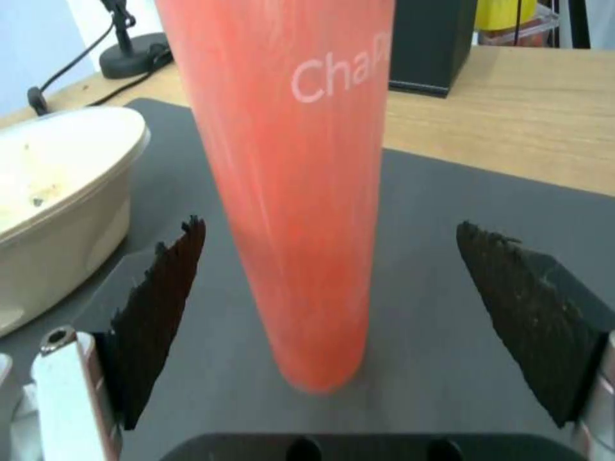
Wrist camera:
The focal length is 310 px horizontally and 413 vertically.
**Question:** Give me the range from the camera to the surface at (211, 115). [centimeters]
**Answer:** Depth: 9.0 centimetres.

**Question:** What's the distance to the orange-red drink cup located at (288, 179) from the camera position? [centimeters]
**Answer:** Maybe 9.6 centimetres.

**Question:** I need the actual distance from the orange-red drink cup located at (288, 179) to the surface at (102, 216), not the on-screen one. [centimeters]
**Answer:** Close to 19.7 centimetres.

